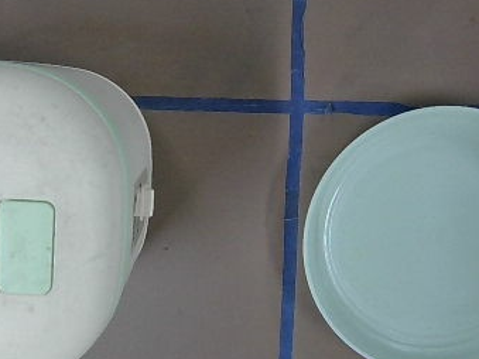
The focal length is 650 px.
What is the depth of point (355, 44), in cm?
47.0
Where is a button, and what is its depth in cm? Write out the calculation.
Location: (24, 265)
Edges: (24, 294), (26, 201)
Size in pixels = sqrt((26 - 24)**2 + (294 - 201)**2) = 93 px
True size ~ 4.4 cm
Depth = focal length * true size / size in pixels = 650 * 4.4 / 93 = 30.8 cm
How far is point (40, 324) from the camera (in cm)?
30.7
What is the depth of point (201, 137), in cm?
47.9
